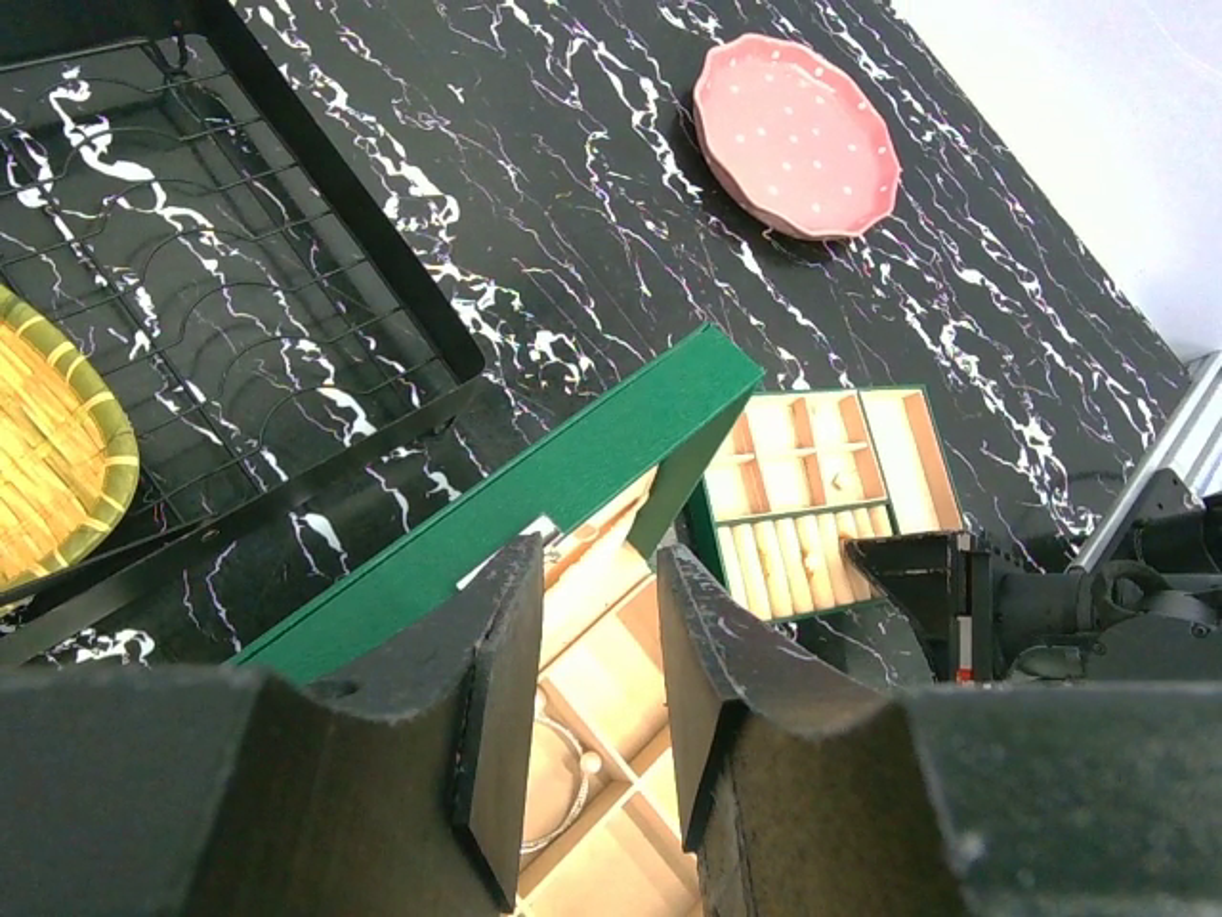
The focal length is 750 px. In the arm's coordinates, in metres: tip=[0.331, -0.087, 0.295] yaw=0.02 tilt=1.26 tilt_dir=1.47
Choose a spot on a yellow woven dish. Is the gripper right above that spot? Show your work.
Yellow woven dish: pixel (69, 467)
Going straight down, the gripper lands at: (419, 680)
Error right in the picture ≈ -0.168 m
Error up in the picture ≈ 0.081 m
Picture right, in the arm's axes = (cos(yaw), sin(yaw)) = (cos(0.02), sin(0.02)) = (1.000, 0.020)
Picture up, in the arm's axes = (-sin(yaw), cos(yaw)) = (-0.020, 1.000)
Move = error right × picture right + error up × picture up = -0.168 × (1.000, 0.020) + 0.081 × (-0.020, 1.000) = (-0.170, 0.078) m
New position = tip + move = (0.331, -0.087) + (-0.170, 0.078) = (0.161, -0.009) m
Length of the move = √((-0.170)² + 0.078²) = 0.187 m
Lined up (within 0.02 m)? 0.187 ≥ 0.02, so no
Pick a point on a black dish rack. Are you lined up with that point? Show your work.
Black dish rack: pixel (188, 224)
Going straight down, the gripper lands at: (419, 680)
Error right in the picture ≈ -0.158 m
Error up in the picture ≈ 0.244 m
Picture right, in the arm's axes = (cos(yaw), sin(yaw)) = (cos(0.02), sin(0.02)) = (1.000, 0.020)
Picture up, in the arm's axes = (-sin(yaw), cos(yaw)) = (-0.020, 1.000)
Move = error right × picture right + error up × picture up = -0.158 × (1.000, 0.020) + 0.244 × (-0.020, 1.000) = (-0.163, 0.241) m
New position = tip + move = (0.331, -0.087) + (-0.163, 0.241) = (0.168, 0.154) m
Length of the move = √((-0.163)² + 0.241²) = 0.291 m
Lined up (within 0.02 m)? 0.291 ≥ 0.02, so no
